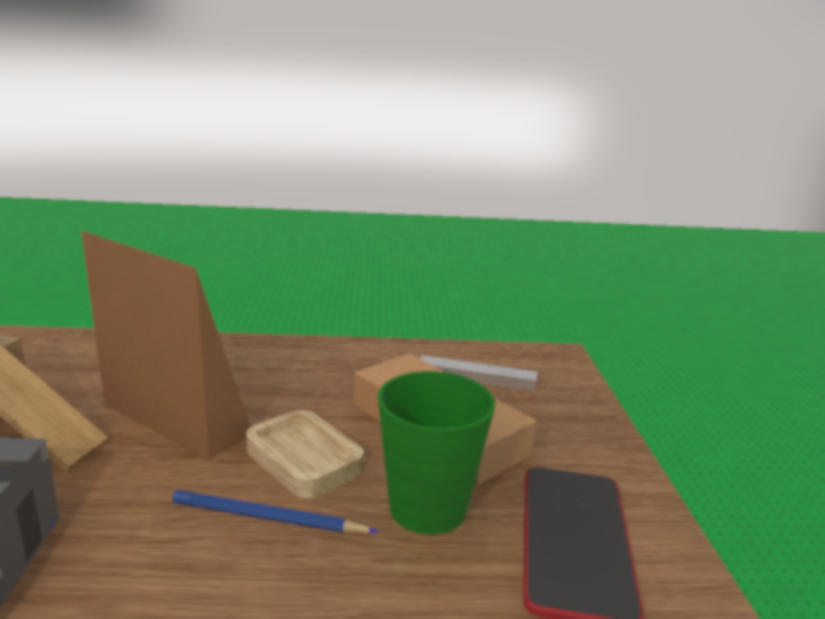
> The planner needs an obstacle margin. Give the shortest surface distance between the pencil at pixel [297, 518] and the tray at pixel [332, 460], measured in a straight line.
23 mm.
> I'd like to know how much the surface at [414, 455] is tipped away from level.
82 deg.
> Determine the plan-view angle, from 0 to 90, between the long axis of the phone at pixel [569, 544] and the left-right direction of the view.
81 deg.
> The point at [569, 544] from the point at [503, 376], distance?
233 mm.
